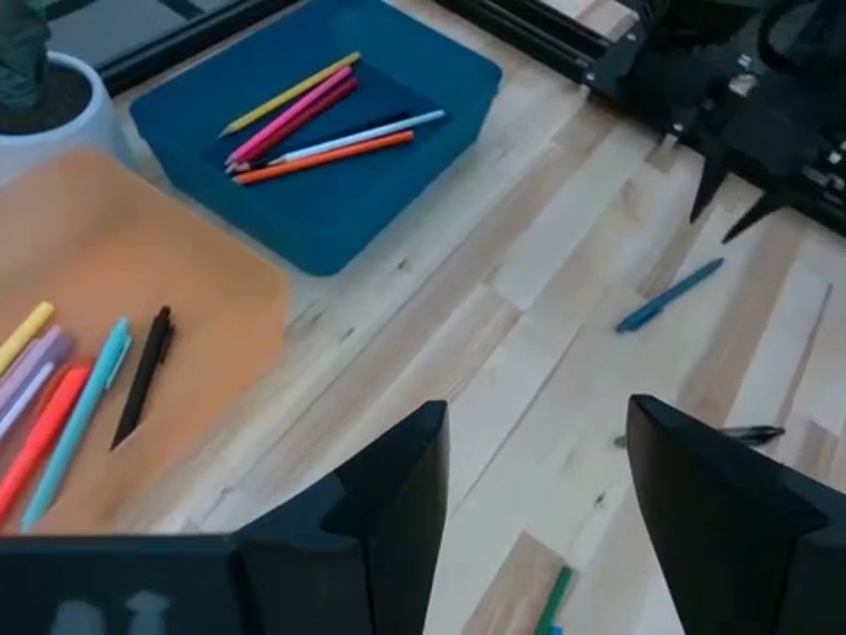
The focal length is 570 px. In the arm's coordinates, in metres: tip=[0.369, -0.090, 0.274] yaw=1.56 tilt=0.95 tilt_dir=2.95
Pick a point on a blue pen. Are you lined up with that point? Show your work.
Blue pen: at (111, 355)
Spot straight below the gripper: (388, 606)
Offset right in the image ~ -0.195 m
Offset up in the image ~ 0.142 m
Image right, in the arm's axes = (cos(yaw), sin(yaw)) = (cos(1.56), sin(1.56)) = (0.011, 1.000)
Image up, in the arm's axes = (-sin(yaw), cos(yaw)) = (-1.000, 0.011)
Move = offset right * image right + offset up * image up = -0.195 * (0.011, 1.000) + 0.142 * (-1.000, 0.011) = (-0.144, -0.193) m
Target = tip + move = (0.369, -0.090) + (-0.144, -0.193) = (0.225, -0.283) m
Length of the move = sqrt((-0.144)**2 + (-0.193)**2) = 0.241 m
Lined up (within 0.02 m)? 0.241 >= 0.02, so no
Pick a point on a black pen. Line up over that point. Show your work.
Black pen: at (163, 328)
Spot straight below the gripper: (388, 606)
Offset right in the image ~ -0.169 m
Offset up in the image ~ 0.165 m
Image right, in the arm's axes = (cos(yaw), sin(yaw)) = (cos(1.56), sin(1.56)) = (0.011, 1.000)
Image up, in the arm's axes = (-sin(yaw), cos(yaw)) = (-1.000, 0.011)
Move = offset right * image right + offset up * image up = -0.169 * (0.011, 1.000) + 0.165 * (-1.000, 0.011) = (-0.167, -0.167) m
Target = tip + move = (0.369, -0.090) + (-0.167, -0.167) = (0.202, -0.257) m
Length of the move = sqrt((-0.167)**2 + (-0.167)**2) = 0.236 m
Lined up to begin with (within 0.02 m)? 0.236 >= 0.02, so no
